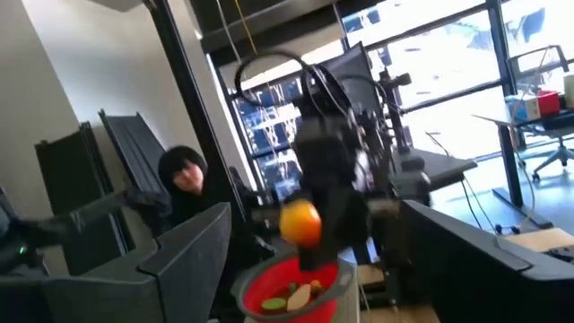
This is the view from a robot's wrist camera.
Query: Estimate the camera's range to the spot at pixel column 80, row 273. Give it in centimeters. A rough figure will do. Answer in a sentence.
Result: The range from the camera to the spot at pixel column 80, row 273 is 254 centimeters.
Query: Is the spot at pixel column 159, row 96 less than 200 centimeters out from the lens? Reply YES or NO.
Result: NO
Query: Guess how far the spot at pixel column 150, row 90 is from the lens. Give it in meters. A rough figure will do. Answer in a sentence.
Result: The camera sees the spot at pixel column 150, row 90 at a depth of 3.38 meters.
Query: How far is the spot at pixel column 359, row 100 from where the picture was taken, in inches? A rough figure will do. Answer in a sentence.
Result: In camera coordinates, the spot at pixel column 359, row 100 has a depth of 43 inches.
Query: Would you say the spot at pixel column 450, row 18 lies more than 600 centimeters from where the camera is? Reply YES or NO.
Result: NO
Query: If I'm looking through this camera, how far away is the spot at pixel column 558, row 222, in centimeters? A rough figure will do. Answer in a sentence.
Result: The distance between the lens and the spot at pixel column 558, row 222 is 207 centimeters.
